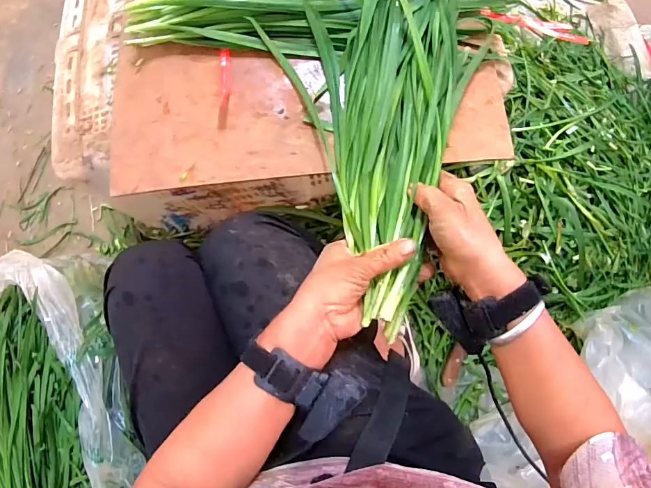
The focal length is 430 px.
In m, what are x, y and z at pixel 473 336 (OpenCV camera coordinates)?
(0.135, 0.087, 0.372)

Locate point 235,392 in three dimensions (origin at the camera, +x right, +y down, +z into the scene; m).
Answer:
(-0.071, 0.116, 0.315)

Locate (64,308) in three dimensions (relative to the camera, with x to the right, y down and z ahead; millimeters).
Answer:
(-354, 92, 496)

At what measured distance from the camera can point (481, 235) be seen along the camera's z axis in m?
0.322

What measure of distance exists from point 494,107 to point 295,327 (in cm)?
31.8

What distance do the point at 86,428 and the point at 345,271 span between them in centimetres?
39.1

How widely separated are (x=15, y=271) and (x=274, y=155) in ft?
1.427

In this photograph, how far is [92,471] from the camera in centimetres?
42.0

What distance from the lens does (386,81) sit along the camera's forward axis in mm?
383

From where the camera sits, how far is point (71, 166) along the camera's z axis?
16.95 inches

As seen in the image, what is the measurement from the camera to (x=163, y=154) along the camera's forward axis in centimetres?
42.9

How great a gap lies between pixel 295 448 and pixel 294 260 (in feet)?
0.593

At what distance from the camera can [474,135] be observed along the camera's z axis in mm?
426

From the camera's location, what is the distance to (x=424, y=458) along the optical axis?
0.383m

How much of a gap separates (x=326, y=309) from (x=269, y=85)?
249 mm

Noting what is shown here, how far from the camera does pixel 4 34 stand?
809 mm

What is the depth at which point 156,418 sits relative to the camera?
37.4cm
